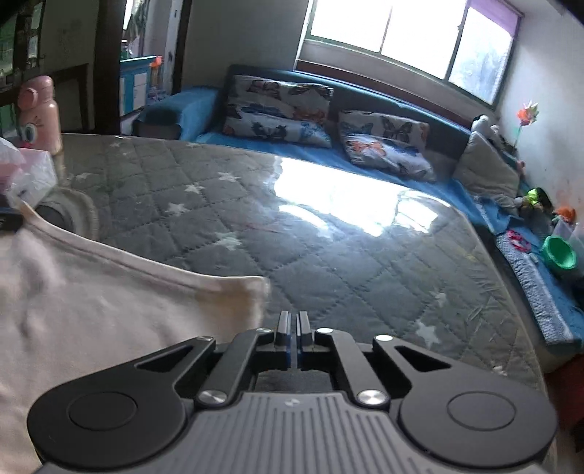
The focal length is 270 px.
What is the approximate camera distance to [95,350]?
0.433 feet

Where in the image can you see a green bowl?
(558,252)

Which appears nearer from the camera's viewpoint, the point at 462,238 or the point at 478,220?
the point at 462,238

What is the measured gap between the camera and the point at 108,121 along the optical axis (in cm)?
176.7

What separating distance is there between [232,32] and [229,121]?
2.398 ft

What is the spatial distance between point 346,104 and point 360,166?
50.0 centimetres

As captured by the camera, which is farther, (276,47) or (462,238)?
(276,47)

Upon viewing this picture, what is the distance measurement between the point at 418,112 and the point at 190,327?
1.858 metres

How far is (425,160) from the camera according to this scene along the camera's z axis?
146.6cm

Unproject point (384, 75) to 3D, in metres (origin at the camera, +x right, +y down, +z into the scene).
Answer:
(0.795, -1.545, 1.878)

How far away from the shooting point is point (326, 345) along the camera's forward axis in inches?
4.04

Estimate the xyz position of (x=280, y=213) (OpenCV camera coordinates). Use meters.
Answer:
(-0.014, -0.044, 0.291)

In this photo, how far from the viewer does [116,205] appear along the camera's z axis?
0.816ft

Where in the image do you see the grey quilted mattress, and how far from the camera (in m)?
[292, 226], 0.277 m

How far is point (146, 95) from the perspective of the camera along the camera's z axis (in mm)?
2572

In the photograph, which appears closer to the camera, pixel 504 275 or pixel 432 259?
pixel 432 259

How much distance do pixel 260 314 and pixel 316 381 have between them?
57 millimetres

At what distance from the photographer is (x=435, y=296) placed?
24.1 centimetres

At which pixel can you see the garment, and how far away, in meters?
[91, 310], 0.152 meters

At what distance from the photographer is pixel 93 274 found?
0.174 meters
